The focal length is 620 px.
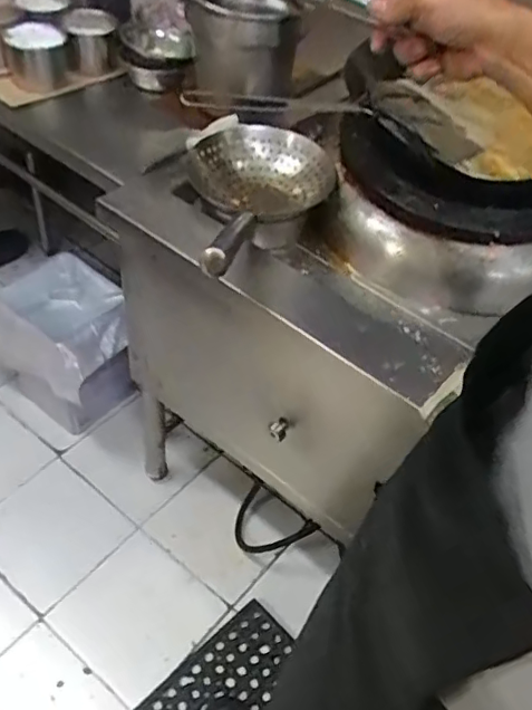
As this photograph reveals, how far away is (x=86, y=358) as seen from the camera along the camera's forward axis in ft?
4.432

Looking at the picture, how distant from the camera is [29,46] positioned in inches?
44.79

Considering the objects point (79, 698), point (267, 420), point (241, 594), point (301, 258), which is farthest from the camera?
point (241, 594)

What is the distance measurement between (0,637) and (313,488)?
0.758m

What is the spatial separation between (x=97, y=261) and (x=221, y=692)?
4.554 ft

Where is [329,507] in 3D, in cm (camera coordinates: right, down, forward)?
(11.3, 27.2, 109.4)

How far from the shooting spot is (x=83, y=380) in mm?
1357

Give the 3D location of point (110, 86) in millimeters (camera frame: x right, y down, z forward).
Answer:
(-303, -518, 1256)

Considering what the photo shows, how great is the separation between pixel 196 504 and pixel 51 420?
45.1 cm

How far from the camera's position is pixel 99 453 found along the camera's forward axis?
1551mm

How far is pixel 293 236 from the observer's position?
0.993 meters

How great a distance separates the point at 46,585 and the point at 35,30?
3.625ft

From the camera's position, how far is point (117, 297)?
4.792 ft

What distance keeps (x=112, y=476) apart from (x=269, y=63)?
0.978 meters

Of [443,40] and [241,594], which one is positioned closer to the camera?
[443,40]

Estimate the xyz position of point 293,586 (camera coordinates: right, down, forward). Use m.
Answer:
(0.064, 0.529, 1.382)

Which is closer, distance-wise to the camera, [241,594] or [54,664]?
[54,664]

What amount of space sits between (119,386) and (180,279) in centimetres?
67.5

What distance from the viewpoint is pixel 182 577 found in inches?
54.32

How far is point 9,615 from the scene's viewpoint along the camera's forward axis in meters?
1.284

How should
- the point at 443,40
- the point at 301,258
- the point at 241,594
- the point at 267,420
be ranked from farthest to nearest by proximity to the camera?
the point at 241,594
the point at 267,420
the point at 301,258
the point at 443,40

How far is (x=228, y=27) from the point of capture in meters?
1.066

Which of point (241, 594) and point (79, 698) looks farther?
point (241, 594)
